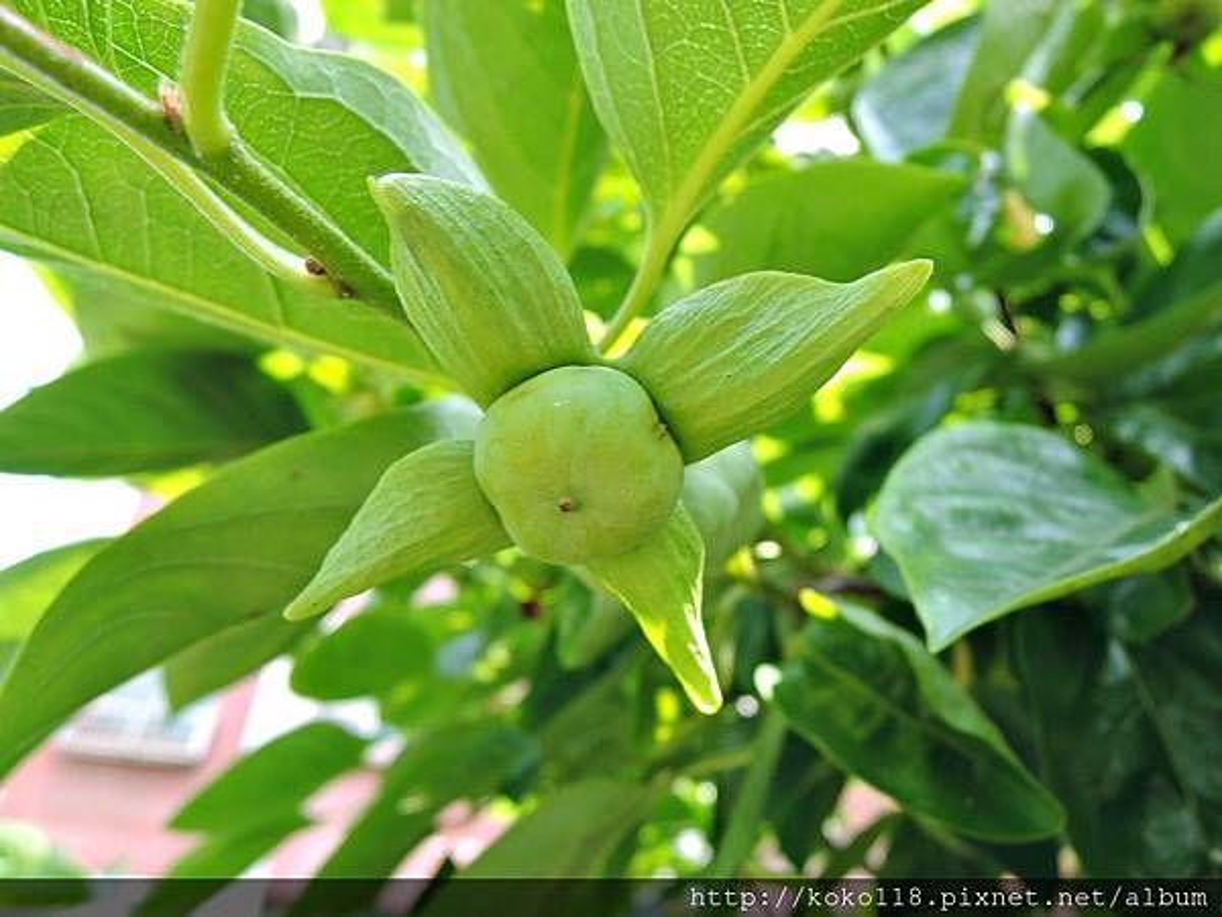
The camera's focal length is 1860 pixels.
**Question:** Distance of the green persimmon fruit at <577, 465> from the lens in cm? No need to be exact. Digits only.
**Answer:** 22

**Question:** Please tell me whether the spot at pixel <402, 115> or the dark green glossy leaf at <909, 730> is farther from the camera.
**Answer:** dark green glossy leaf at <909, 730>

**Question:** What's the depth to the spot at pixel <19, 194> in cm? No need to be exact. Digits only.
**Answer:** 29

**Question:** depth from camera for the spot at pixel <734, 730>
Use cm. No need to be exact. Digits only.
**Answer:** 47

